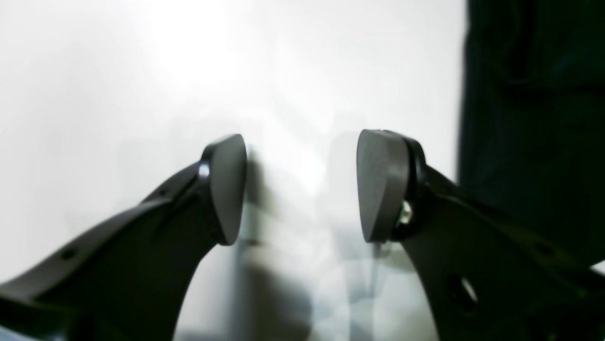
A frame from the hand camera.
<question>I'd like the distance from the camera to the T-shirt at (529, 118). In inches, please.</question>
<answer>6 inches</answer>
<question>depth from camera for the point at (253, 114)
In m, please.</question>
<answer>0.16 metres</answer>
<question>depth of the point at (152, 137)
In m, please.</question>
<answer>0.16 metres</answer>
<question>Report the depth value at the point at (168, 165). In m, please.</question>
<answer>0.16 metres</answer>
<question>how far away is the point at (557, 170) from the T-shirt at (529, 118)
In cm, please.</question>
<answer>3 centimetres</answer>
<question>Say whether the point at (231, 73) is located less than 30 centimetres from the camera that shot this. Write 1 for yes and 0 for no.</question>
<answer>1</answer>
